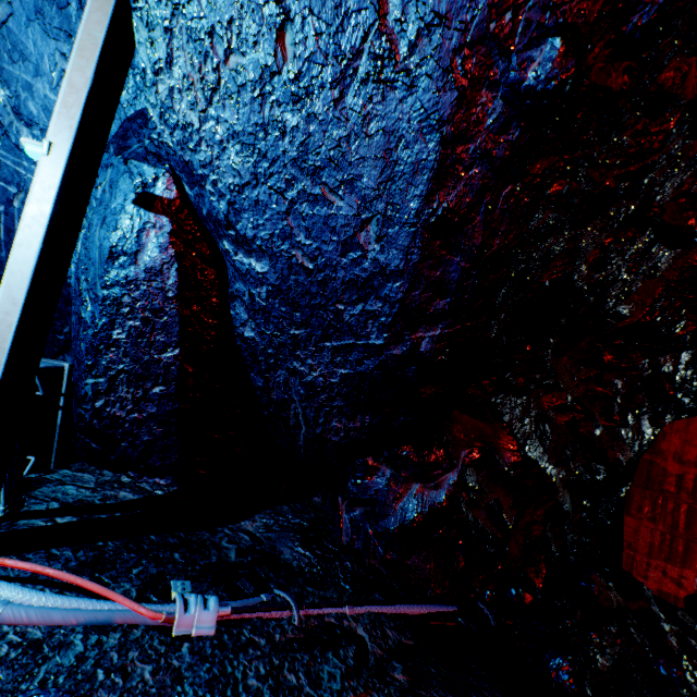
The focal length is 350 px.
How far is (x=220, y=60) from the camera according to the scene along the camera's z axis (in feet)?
4.44

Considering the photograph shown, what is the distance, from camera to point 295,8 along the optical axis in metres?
1.16

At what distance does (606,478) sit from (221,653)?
318cm

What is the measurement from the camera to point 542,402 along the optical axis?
106 inches

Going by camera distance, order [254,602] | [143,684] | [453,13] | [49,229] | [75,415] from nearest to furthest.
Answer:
1. [453,13]
2. [143,684]
3. [49,229]
4. [254,602]
5. [75,415]

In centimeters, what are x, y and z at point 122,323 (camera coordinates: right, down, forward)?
(-154, -17, 238)

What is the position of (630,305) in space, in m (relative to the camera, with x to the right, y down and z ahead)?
(1.87, -0.29, 2.31)

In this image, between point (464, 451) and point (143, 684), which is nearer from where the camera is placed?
point (143, 684)

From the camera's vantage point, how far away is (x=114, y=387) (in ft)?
8.30

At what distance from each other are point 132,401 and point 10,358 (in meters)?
1.06

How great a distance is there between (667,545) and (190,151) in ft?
15.9

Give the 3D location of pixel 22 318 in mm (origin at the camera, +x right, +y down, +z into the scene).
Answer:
(-1495, -137, 1598)

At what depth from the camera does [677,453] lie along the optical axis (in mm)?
3297

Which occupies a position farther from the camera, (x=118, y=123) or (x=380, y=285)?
(x=118, y=123)

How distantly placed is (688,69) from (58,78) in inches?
134

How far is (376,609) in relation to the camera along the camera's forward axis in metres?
2.10

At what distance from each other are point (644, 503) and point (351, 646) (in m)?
3.23

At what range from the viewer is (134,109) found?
7.69 ft

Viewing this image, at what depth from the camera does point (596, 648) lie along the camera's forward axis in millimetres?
2293

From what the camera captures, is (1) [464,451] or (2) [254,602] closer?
(2) [254,602]

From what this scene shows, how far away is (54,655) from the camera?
4.21 ft

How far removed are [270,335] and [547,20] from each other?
1839 millimetres

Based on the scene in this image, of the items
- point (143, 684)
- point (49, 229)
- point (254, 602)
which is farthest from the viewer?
point (254, 602)
